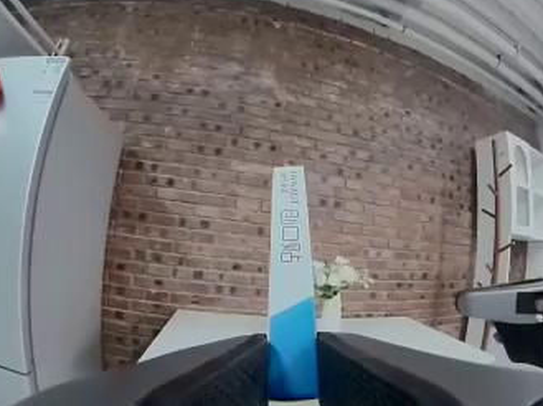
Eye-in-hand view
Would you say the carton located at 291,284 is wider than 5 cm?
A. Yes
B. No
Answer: B. No
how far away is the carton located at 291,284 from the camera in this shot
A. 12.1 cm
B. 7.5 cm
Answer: A. 12.1 cm
